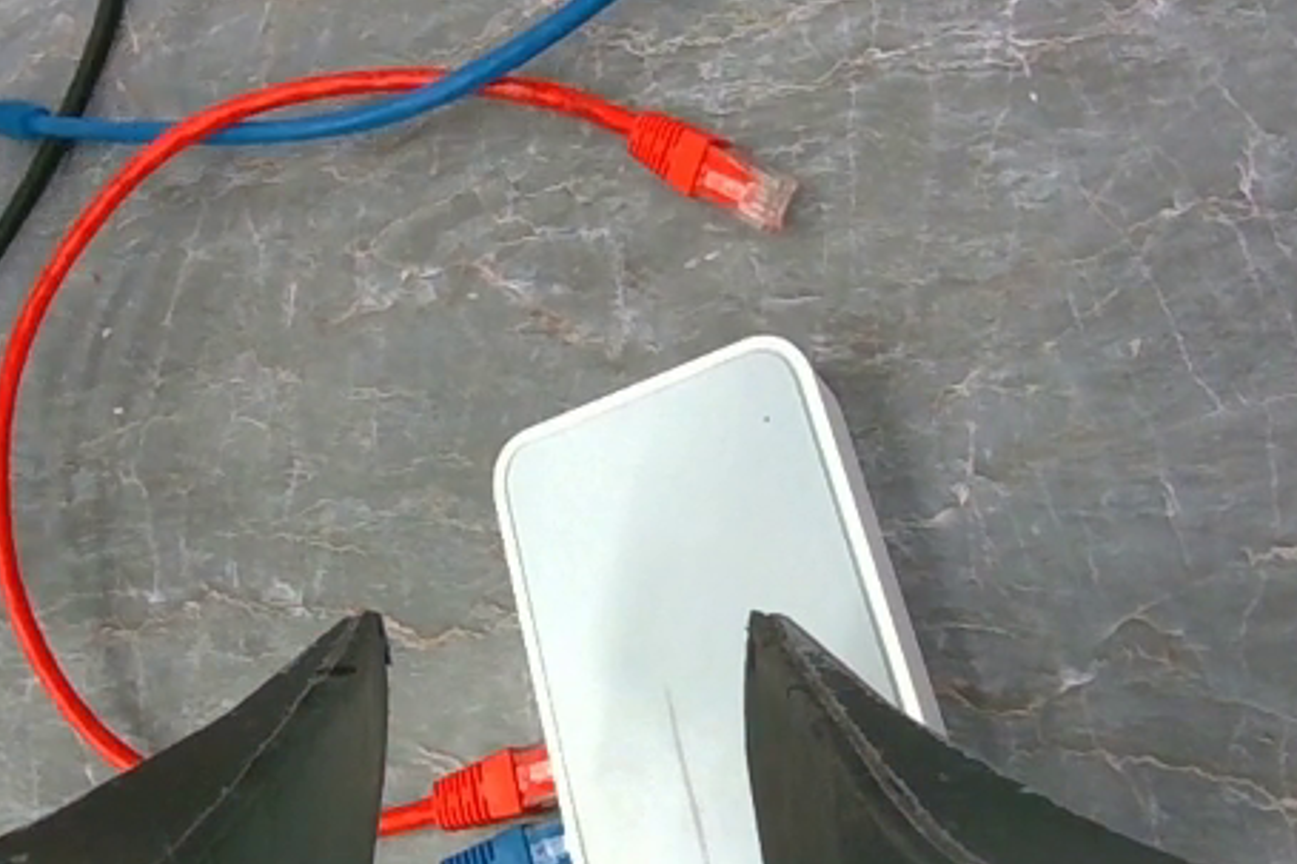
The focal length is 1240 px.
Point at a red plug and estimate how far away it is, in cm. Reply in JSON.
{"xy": [685, 152], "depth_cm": 27.1}
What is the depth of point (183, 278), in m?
0.341
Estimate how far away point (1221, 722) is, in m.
0.208
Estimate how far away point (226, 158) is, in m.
0.346
